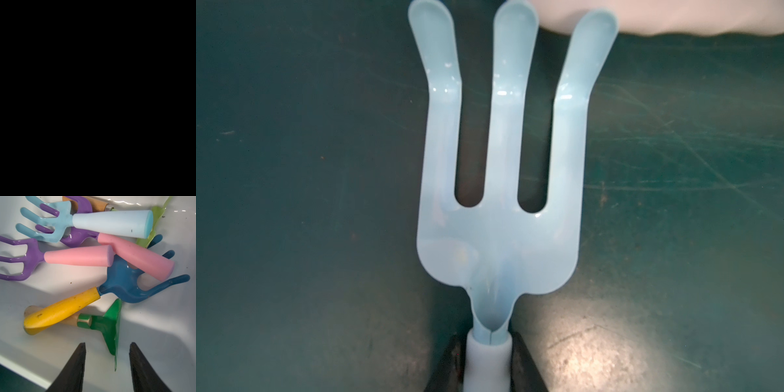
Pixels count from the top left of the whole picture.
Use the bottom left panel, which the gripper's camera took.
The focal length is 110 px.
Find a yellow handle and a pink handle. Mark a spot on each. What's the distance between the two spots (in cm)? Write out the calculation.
Yellow handle: at (63, 309), depth ≈ 13.1 cm
Pink handle: at (77, 255), depth ≈ 13.8 cm
Gap across the image ≈ 6.3 cm
Depth gap = 13.8 − 13.1 = 0.7 cm
Total distance = √(gap across the image² + depth gap²) = √(6.3² + 0.7²) = 6.3 cm
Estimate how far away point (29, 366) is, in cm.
10.0
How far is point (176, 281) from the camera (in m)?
0.136
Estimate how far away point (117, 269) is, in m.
0.143
